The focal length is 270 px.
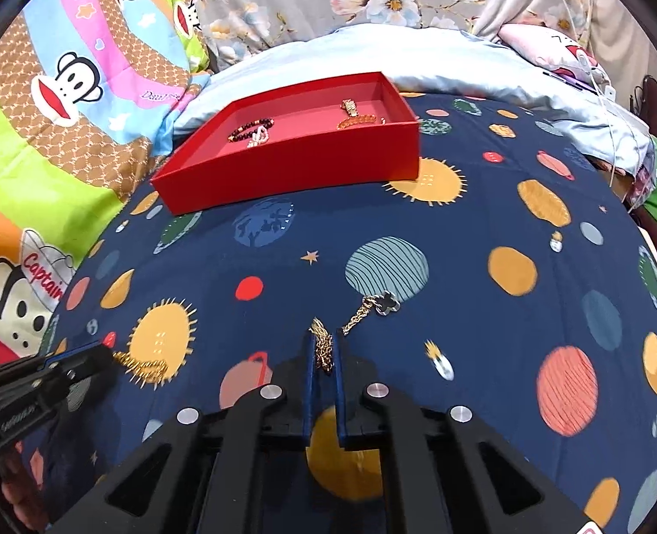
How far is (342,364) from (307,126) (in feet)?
1.03

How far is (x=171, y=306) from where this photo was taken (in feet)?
0.56

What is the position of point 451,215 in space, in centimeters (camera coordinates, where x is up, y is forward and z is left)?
(3.7, 17.4, -8.7)

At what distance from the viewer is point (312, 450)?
0.10 m

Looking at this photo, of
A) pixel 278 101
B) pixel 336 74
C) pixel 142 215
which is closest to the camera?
pixel 142 215

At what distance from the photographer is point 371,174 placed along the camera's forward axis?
0.20 metres

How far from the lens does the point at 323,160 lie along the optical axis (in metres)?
0.19

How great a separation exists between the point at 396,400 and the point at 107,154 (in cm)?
57.2

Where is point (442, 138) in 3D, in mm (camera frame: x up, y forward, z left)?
(136, 244, -120)

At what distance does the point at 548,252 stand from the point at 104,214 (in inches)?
21.04

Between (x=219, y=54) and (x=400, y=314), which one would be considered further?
(x=219, y=54)

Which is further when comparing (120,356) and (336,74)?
(336,74)

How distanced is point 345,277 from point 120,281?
0.708ft

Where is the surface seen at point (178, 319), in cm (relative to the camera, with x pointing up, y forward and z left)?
(-3.6, 16.3, 10.4)

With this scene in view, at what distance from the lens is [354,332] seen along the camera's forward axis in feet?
0.45

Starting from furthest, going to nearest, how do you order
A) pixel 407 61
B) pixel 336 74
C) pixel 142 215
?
pixel 407 61 → pixel 336 74 → pixel 142 215

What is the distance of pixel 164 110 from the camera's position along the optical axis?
0.42m

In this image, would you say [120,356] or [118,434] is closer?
[118,434]

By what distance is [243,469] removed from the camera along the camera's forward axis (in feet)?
0.15

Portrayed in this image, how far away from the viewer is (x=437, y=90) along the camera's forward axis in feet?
1.13

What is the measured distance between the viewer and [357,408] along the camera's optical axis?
7.2 cm

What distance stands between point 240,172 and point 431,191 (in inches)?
6.04

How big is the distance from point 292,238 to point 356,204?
54 millimetres
